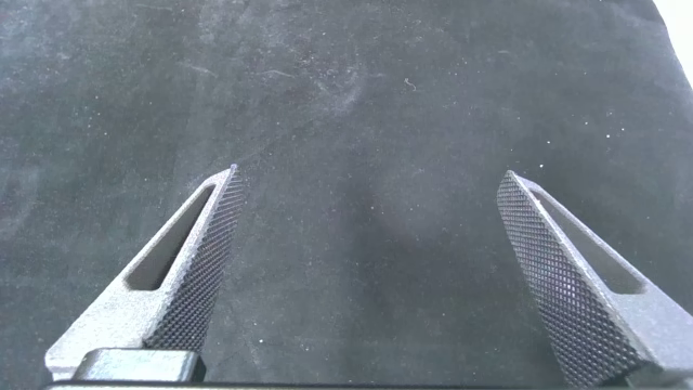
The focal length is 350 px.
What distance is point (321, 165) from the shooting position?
0.217 meters

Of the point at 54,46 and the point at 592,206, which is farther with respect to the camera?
the point at 54,46

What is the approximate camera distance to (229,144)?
221mm

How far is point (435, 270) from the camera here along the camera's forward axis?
193 mm

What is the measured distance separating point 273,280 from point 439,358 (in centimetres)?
9.4

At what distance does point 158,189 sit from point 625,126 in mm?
301

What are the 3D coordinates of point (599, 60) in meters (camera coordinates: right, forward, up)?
(0.187, 0.255, 0.102)

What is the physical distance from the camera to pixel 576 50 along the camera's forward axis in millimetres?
259

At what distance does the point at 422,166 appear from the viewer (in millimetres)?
218

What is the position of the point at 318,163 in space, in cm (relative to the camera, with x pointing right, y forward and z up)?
(-1.5, 21.8, 2.2)

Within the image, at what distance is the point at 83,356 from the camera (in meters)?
0.065

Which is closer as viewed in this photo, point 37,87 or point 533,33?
point 37,87

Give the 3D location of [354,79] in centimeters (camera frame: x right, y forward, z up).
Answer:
(0.7, 24.4, 8.3)

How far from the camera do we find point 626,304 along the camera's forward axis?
7.6cm

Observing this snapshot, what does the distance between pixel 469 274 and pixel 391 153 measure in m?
0.085

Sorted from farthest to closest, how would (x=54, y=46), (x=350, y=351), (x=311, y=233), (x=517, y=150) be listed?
(x=54, y=46), (x=517, y=150), (x=311, y=233), (x=350, y=351)

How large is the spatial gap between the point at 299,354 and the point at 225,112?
0.512 ft

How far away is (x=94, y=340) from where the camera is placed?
69 mm

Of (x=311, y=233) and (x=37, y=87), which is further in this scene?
(x=37, y=87)

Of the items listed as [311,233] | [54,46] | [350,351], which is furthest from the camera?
[54,46]

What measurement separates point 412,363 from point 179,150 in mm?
183

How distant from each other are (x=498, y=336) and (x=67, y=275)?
23.1 centimetres

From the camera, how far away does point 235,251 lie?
195 millimetres
